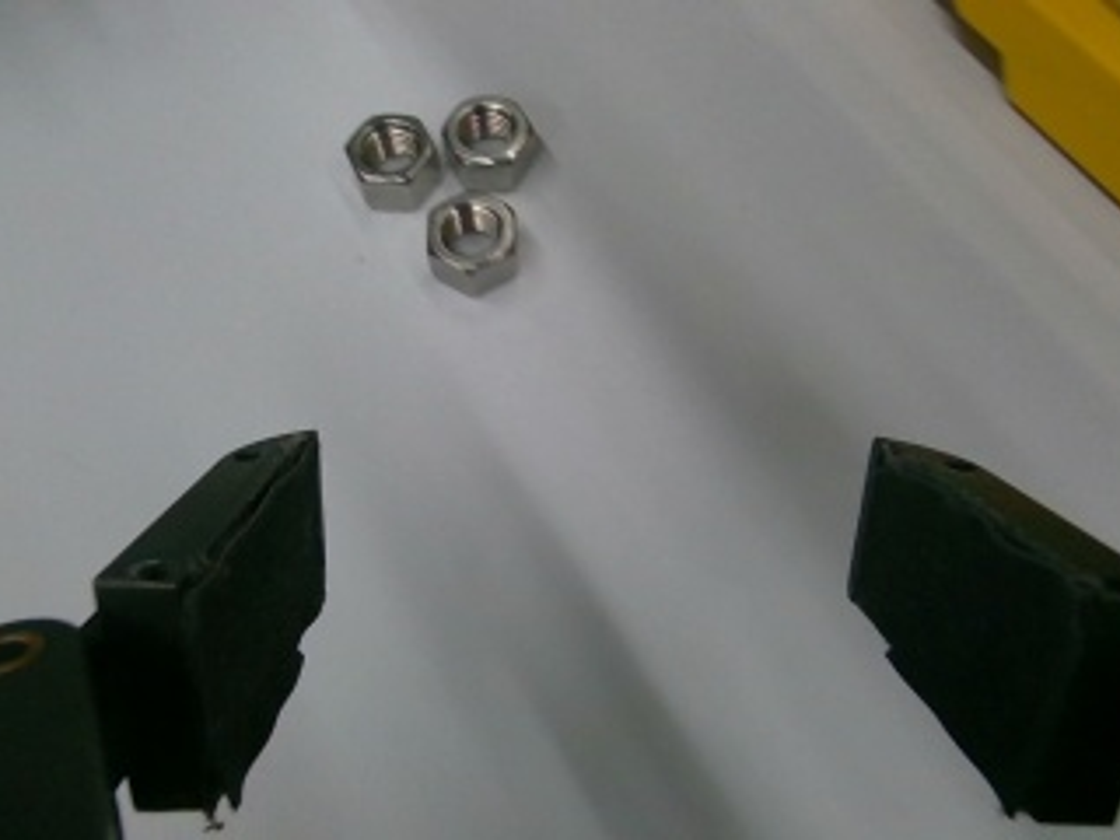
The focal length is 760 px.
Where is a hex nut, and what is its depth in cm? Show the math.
Position in the image: (470, 222)
Endpoints: (472, 194), (472, 295)
Size in the image = 295 − 194 = 101 px
Physical size ≈ 2.5 cm
Distance from the camera = focal length × physical size / size in the image = 760 × 2.5 / 101 = 18.8 cm
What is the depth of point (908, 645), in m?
0.090
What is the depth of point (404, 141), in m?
0.198
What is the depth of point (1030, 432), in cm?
16.8
